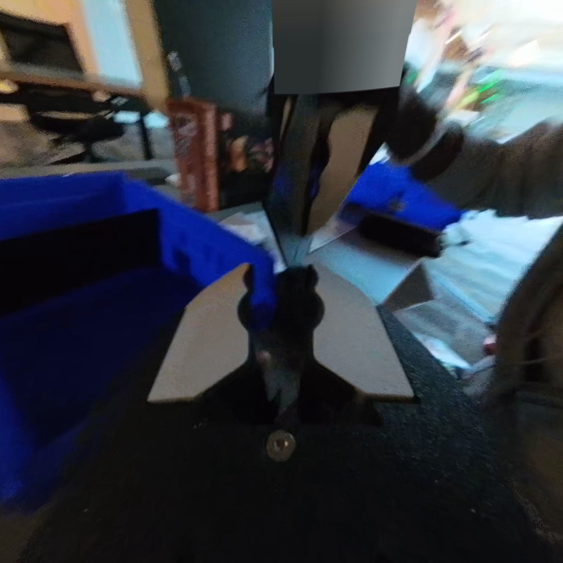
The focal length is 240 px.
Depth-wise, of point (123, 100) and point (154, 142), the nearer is point (123, 100).
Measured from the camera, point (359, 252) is 0.48 metres away.
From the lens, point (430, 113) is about 0.23 metres away.
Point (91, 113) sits 1.40 metres from the camera.
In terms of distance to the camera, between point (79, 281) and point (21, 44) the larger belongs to point (21, 44).
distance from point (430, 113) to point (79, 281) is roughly 0.42 metres
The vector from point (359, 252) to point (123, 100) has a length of 1.84 metres.
